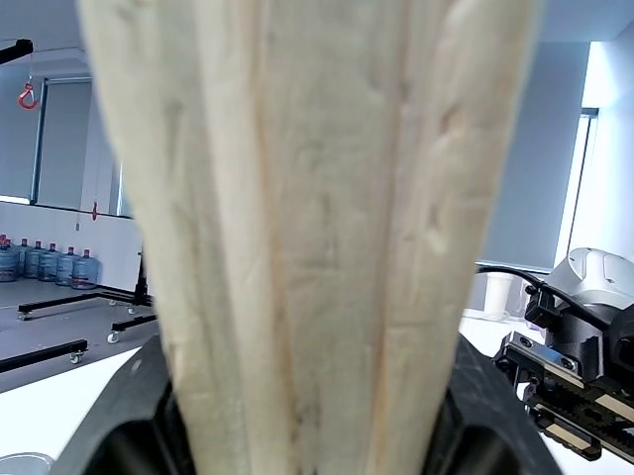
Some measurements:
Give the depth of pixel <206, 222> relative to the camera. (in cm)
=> 4.4 cm
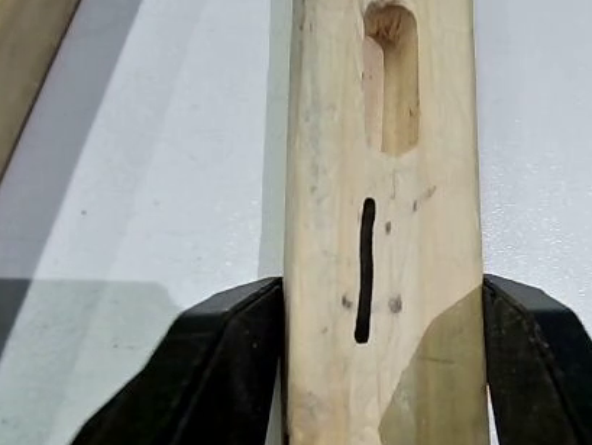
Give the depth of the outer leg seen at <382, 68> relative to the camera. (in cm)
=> 10.8 cm
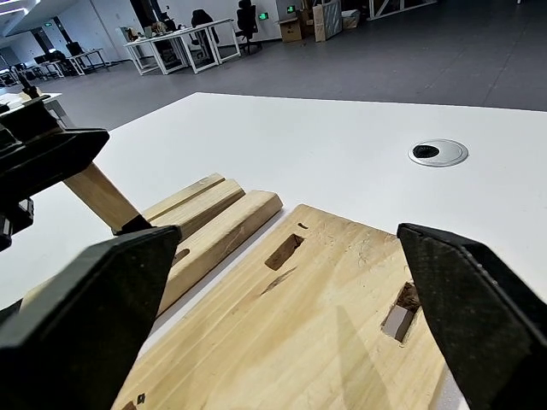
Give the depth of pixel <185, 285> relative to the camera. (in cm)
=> 21.3 cm
